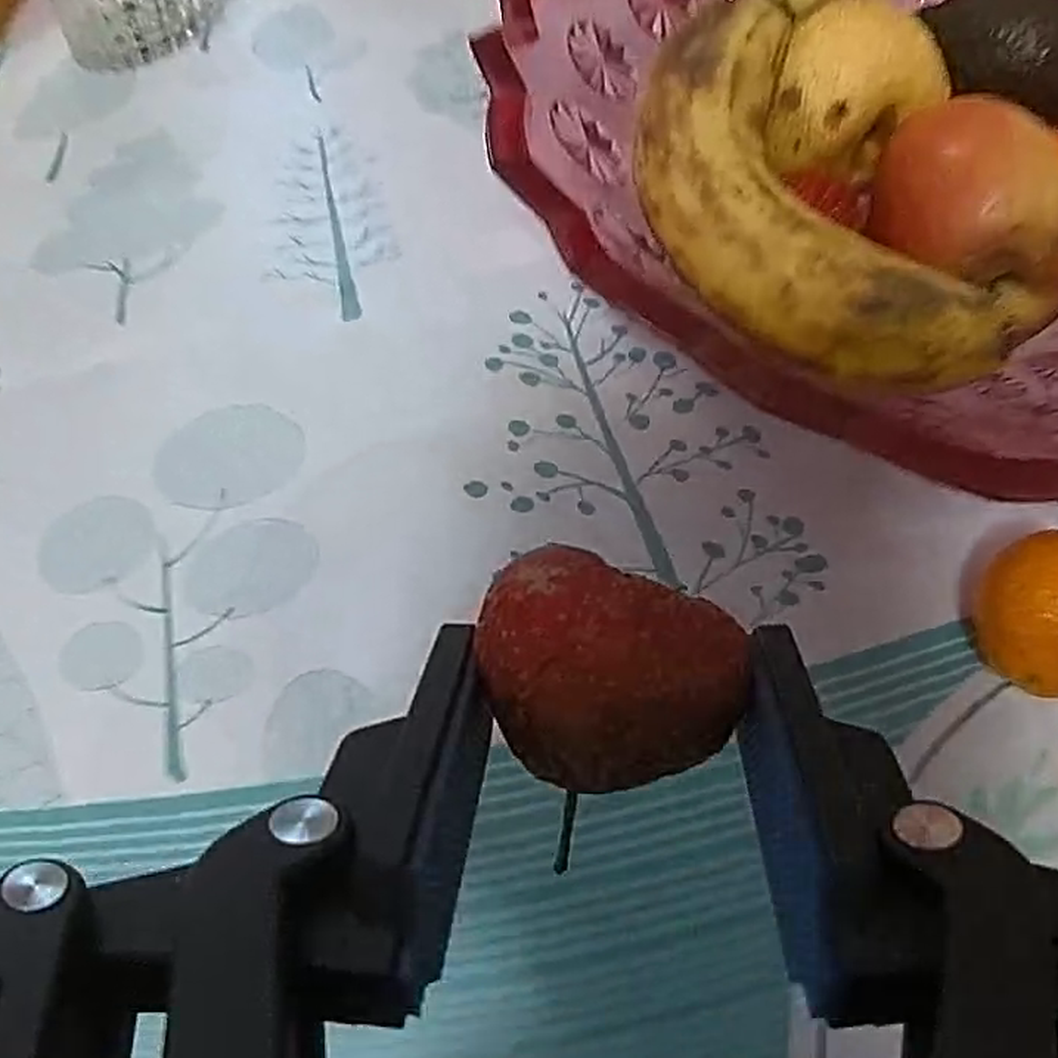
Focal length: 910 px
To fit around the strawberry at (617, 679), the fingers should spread 0.03 m.
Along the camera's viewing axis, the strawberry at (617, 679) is 0.10 m out.
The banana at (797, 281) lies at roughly 0.18 m from the camera.
